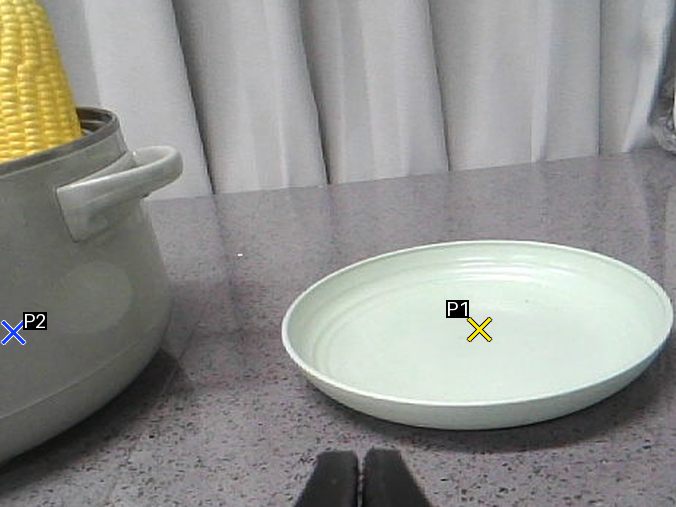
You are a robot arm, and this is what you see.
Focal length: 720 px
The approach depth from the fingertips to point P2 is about 18.1 cm.
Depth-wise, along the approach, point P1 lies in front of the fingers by 27.4 cm.
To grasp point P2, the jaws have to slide left.
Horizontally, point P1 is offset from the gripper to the right.
